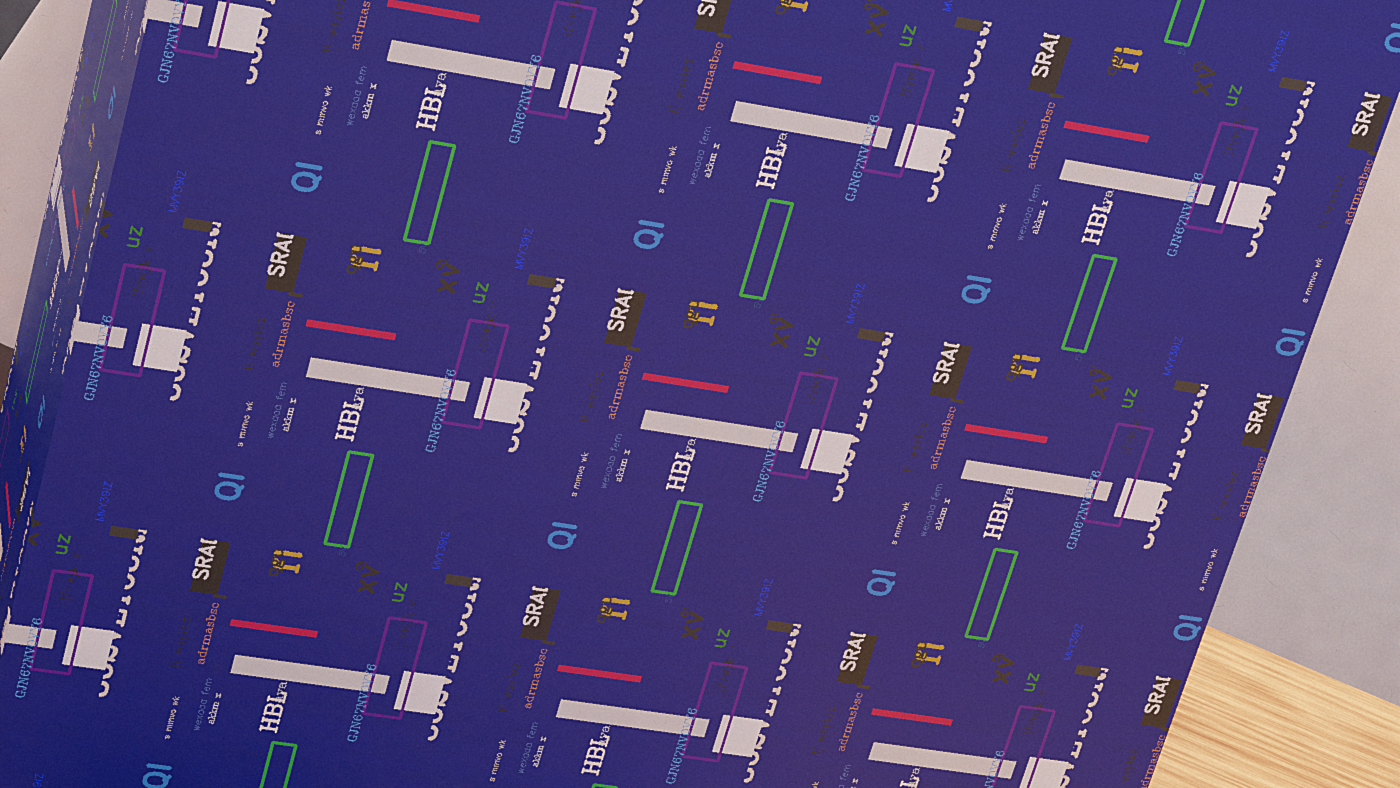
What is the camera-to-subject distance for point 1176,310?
2.397 ft

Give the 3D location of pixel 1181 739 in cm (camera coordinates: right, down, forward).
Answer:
(10.9, 7.8, 100.9)

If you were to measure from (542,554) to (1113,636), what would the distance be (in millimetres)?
101

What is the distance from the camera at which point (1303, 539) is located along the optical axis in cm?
118.5

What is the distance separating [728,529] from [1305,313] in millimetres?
101

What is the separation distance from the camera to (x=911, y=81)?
2.304ft

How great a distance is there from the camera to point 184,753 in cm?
73.7

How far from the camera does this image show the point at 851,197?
0.710 metres

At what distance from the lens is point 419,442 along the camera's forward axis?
717mm

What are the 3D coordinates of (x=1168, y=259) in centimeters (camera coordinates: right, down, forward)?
(7.6, -2.2, 72.6)

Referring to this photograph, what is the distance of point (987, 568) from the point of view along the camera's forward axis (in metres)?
0.748

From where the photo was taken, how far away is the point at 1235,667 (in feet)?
3.439

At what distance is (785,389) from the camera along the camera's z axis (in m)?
0.724

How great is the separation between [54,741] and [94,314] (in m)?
0.078

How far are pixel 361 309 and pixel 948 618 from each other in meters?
0.118

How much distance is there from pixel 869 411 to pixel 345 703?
9.9 centimetres

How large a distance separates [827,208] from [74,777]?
156 mm

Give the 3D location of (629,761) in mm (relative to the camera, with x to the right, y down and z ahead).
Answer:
(-12, 62, 753)
